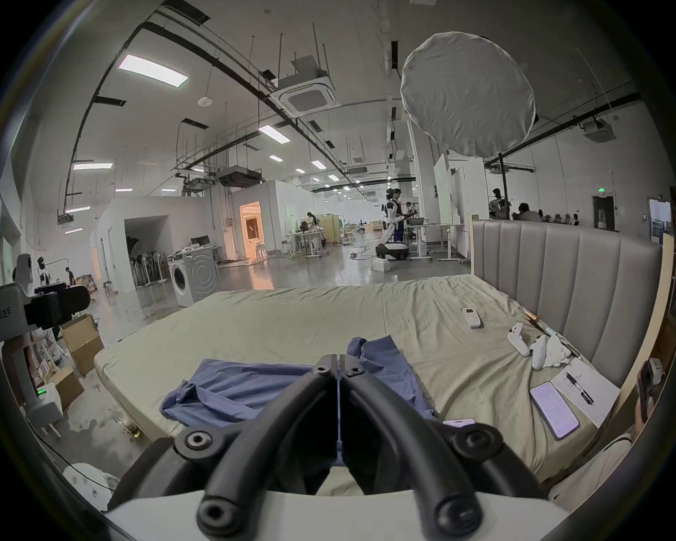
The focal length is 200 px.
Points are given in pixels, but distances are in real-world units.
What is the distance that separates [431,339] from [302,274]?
373.4 centimetres

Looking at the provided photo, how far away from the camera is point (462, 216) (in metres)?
3.343

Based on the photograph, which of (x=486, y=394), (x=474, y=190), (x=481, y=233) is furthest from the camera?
(x=474, y=190)

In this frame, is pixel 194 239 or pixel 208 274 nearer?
pixel 208 274

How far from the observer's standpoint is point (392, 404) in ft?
0.207

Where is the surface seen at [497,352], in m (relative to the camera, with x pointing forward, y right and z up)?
(0.430, 0.459, -0.235)

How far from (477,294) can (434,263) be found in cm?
294.9

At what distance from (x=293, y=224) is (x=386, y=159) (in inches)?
181.58

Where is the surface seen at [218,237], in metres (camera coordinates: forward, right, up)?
(7.092, -4.767, 1.333)

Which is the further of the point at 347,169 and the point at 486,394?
the point at 347,169

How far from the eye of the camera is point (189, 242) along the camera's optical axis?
6222 millimetres

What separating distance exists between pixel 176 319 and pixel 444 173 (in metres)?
4.669

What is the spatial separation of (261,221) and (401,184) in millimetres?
5567

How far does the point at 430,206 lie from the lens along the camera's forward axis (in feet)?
17.577

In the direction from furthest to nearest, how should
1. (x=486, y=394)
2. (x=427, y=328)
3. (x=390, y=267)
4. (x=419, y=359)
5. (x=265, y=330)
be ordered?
(x=390, y=267), (x=265, y=330), (x=427, y=328), (x=419, y=359), (x=486, y=394)

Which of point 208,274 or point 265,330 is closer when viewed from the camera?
point 265,330

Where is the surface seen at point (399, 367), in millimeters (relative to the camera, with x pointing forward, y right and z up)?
(467, 158, -251)

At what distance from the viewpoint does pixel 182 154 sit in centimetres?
546.1

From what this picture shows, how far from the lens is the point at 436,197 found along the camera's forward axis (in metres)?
5.277

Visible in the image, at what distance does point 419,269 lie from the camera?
3244mm

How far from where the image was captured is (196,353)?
0.604m

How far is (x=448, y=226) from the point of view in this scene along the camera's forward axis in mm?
3412

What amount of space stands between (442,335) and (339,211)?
24.293 ft
